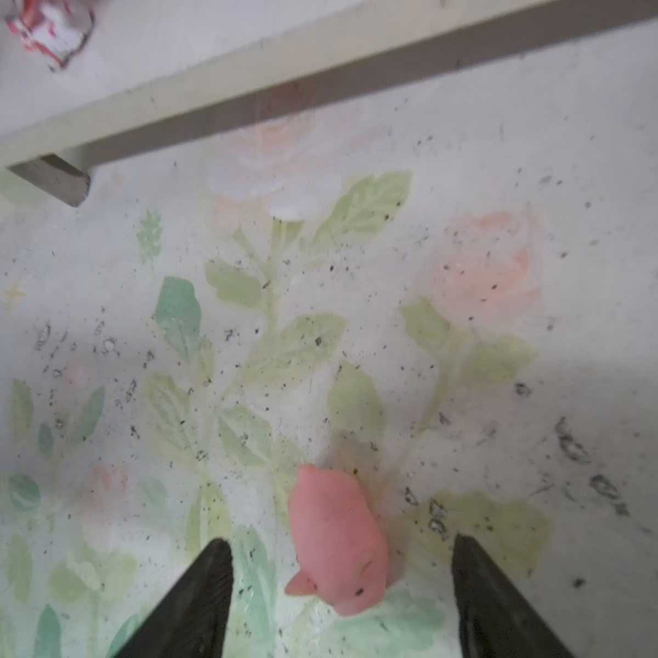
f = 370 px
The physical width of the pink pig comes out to 3.3 centimeters.
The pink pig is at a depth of 12.3 centimeters.
